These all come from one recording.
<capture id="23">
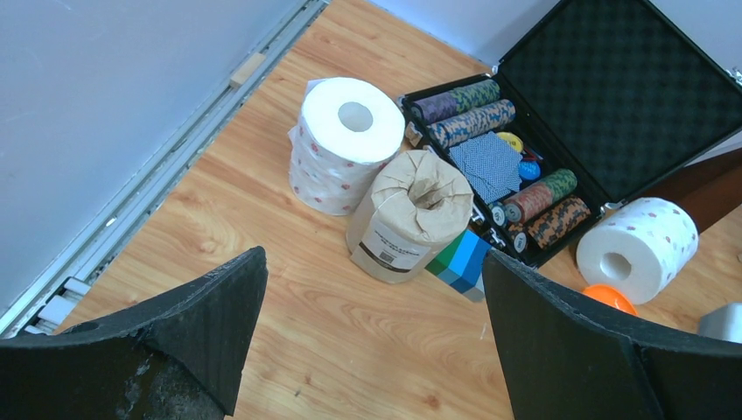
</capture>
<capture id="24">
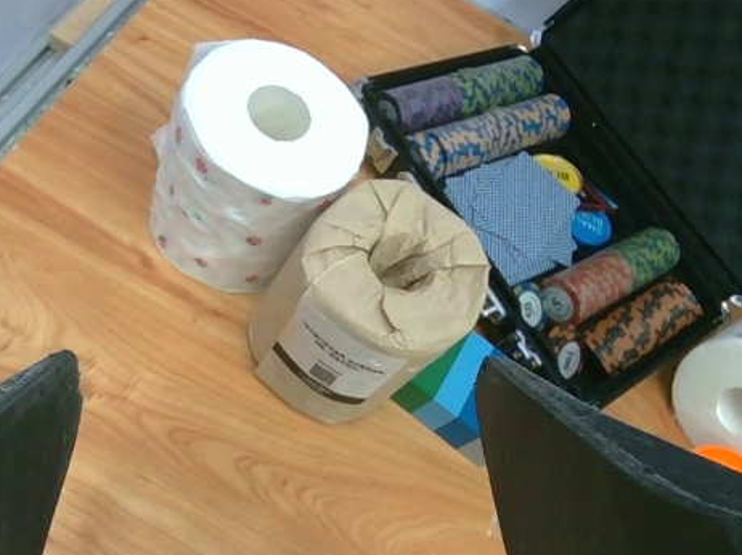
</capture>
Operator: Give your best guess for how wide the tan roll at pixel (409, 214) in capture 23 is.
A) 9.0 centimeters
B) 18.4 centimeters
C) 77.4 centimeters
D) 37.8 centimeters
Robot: A
